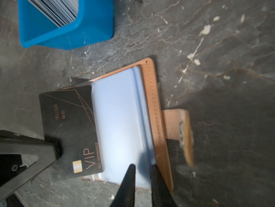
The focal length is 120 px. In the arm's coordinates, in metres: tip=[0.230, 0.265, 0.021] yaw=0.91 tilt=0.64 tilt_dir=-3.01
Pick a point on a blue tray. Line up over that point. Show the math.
Blue tray: pixel (93, 28)
Going straight down, the gripper lands at: (144, 167)
Error right in the image ≈ -0.036 m
Error up in the image ≈ 0.107 m
Image right, in the arm's axes = (cos(yaw), sin(yaw)) = (cos(0.91), sin(0.91)) = (0.614, 0.790)
Image up, in the arm's axes = (-sin(yaw), cos(yaw)) = (-0.790, 0.614)
Move = error right × image right + error up × image up = -0.036 × (0.614, 0.790) + 0.107 × (-0.790, 0.614) = (-0.107, 0.037) m
Goal = tip + move = (0.230, 0.265) + (-0.107, 0.037) = (0.123, 0.302) m
Distance to move = √((-0.107)² + 0.037²) = 0.113 m
Lined up to begin with (within 0.02 m)? 0.113 ≥ 0.02, so no
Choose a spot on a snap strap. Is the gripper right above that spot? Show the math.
Snap strap: pixel (173, 123)
Going straight down, the gripper lands at: (144, 167)
Error right in the image ≈ 0.022 m
Error up in the image ≈ 0.036 m
Image right, in the arm's axes = (cos(yaw), sin(yaw)) = (cos(0.91), sin(0.91)) = (0.614, 0.790)
Image up, in the arm's axes = (-sin(yaw), cos(yaw)) = (-0.790, 0.614)
Move = error right × image right + error up × image up = 0.022 × (0.614, 0.790) + 0.036 × (-0.790, 0.614) = (-0.015, 0.039) m
Goal = tip + move = (0.230, 0.265) + (-0.015, 0.039) = (0.215, 0.304) m
Distance to move = √((-0.015)² + 0.039²) = 0.042 m
Lined up (within 0.02 m)? 0.042 ≥ 0.02, so no
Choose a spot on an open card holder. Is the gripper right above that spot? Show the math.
Open card holder: pixel (157, 110)
Going straight down, the gripper lands at: (144, 167)
Error right in the image ≈ 0.010 m
Error up in the image ≈ 0.046 m
Image right, in the arm's axes = (cos(yaw), sin(yaw)) = (cos(0.91), sin(0.91)) = (0.614, 0.790)
Image up, in the arm's axes = (-sin(yaw), cos(yaw)) = (-0.790, 0.614)
Move = error right × image right + error up × image up = 0.010 × (0.614, 0.790) + 0.046 × (-0.790, 0.614) = (-0.030, 0.036) m
Goal = tip + move = (0.230, 0.265) + (-0.030, 0.036) = (0.200, 0.301) m
Distance to move = √((-0.030)² + 0.036²) = 0.047 m
Lined up (within 0.02 m)? 0.047 ≥ 0.02, so no
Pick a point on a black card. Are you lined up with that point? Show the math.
Black card: pixel (69, 129)
Going straight down, the gripper lands at: (144, 167)
Error right in the image ≈ -0.080 m
Error up in the image ≈ 0.025 m
Image right, in the arm's axes = (cos(yaw), sin(yaw)) = (cos(0.91), sin(0.91)) = (0.614, 0.790)
Image up, in the arm's axes = (-sin(yaw), cos(yaw)) = (-0.790, 0.614)
Move = error right × image right + error up × image up = -0.080 × (0.614, 0.790) + 0.025 × (-0.790, 0.614) = (-0.069, -0.048) m
Goal = tip + move = (0.230, 0.265) + (-0.069, -0.048) = (0.161, 0.217) m
Distance to move = √((-0.069)² + (-0.048)²) = 0.084 m
Lined up (within 0.02 m)? 0.084 ≥ 0.02, so no
